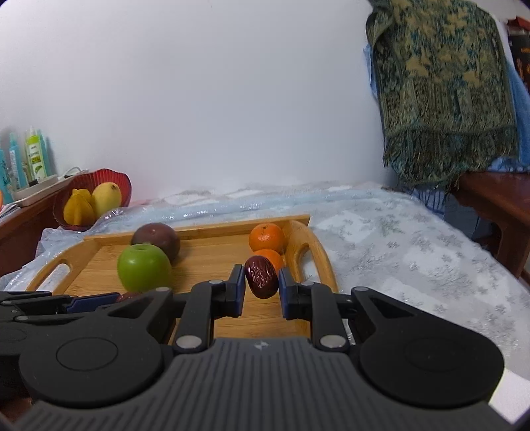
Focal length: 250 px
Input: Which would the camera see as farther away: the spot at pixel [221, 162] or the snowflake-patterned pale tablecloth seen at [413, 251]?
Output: spot at pixel [221, 162]
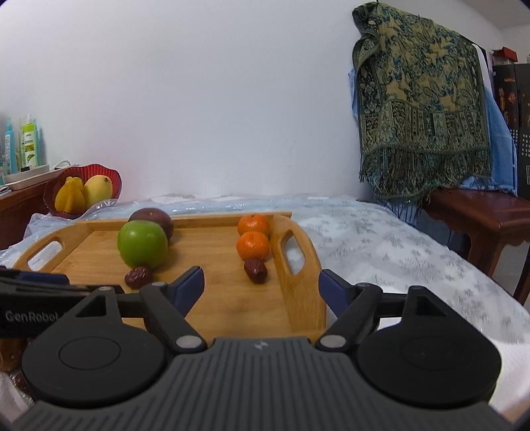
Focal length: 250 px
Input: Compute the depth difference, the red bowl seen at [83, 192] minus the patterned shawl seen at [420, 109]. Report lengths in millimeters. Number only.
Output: -157
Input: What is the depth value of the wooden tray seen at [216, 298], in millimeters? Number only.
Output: 216
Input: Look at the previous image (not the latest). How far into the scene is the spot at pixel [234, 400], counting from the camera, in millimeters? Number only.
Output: 38
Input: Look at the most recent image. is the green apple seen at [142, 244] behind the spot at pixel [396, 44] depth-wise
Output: no
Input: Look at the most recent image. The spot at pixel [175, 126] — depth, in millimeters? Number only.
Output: 672
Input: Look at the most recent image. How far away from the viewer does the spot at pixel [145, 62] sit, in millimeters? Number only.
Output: 599
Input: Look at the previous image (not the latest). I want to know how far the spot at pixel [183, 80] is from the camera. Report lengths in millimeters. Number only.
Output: 594
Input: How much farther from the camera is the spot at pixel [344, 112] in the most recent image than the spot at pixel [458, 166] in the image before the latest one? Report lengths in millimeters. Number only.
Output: 186
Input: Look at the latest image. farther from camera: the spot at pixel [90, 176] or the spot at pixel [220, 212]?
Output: spot at pixel [90, 176]
